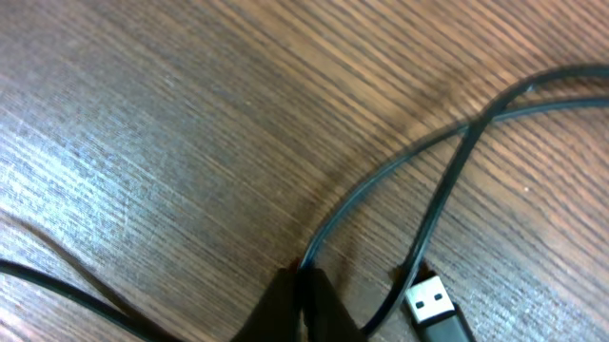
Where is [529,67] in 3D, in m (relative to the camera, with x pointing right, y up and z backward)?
(0.067, 0.030, -0.090)

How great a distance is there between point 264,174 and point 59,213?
2.62 inches

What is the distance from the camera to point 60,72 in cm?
9.2

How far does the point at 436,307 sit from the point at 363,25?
3.45 inches

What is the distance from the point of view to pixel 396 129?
92 millimetres

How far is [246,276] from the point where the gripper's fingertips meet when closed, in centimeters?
1.8

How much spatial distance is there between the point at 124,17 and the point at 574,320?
0.552 feet

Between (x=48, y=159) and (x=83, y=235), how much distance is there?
0.085 ft

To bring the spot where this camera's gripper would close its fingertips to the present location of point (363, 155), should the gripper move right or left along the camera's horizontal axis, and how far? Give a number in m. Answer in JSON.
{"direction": "right", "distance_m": 0.019}

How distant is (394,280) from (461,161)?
4.3cm

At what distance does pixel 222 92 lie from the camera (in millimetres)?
92

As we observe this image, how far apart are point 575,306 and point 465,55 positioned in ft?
0.285

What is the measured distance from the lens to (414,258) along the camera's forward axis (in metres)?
0.097

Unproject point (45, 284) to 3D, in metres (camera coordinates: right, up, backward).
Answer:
(-0.084, -0.037, -0.100)

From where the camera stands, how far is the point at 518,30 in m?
0.089

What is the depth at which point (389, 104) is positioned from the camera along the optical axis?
0.092 metres

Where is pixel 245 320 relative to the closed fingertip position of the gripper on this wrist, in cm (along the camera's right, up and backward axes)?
(-1.8, -1.4, -0.5)

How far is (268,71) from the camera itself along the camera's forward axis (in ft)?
0.299

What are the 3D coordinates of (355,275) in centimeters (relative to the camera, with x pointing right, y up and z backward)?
(1.7, -3.4, -9.8)

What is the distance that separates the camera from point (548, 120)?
9.1 cm

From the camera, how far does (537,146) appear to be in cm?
9.2
